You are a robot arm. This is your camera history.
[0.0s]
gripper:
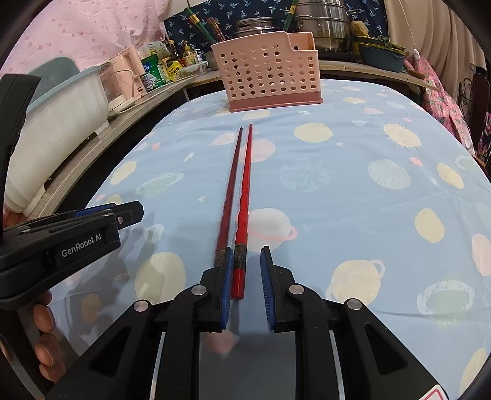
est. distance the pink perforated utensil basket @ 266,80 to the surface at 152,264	13.0in
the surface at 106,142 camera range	11.6in
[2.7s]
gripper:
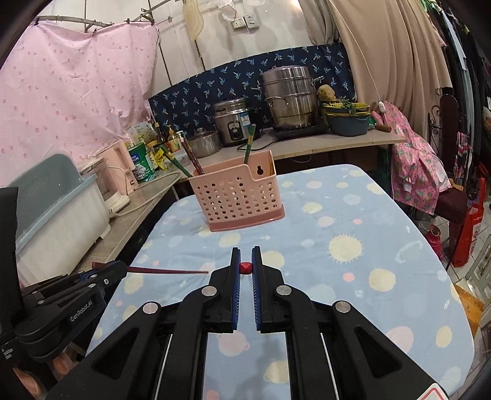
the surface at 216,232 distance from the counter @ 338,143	24.1in
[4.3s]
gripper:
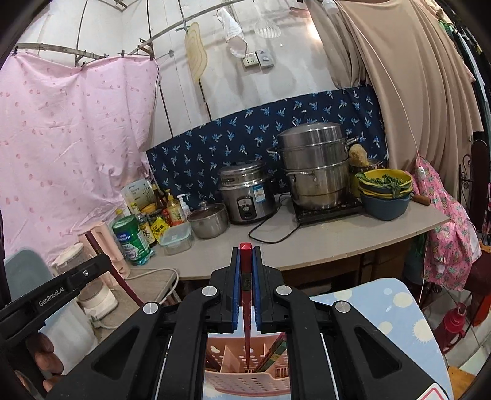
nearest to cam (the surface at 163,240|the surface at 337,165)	the surface at 337,165
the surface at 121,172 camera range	35.1in
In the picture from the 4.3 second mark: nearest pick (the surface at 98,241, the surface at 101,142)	the surface at 98,241
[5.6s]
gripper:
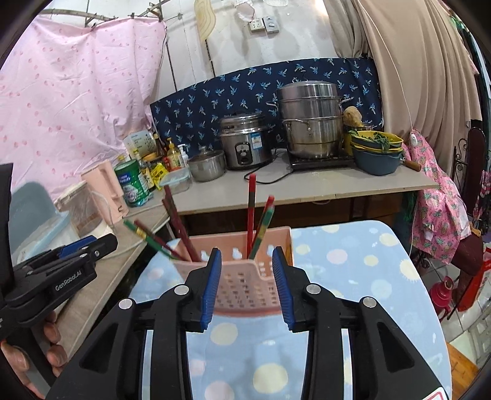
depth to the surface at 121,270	15.3in
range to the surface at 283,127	30.3in
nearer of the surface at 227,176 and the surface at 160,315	the surface at 160,315
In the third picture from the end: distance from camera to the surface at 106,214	18.3in
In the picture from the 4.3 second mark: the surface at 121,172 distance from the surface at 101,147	7.6in
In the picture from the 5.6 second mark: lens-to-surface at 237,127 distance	31.9in
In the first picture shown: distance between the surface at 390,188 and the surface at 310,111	7.7in
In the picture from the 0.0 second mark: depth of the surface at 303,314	2.4in
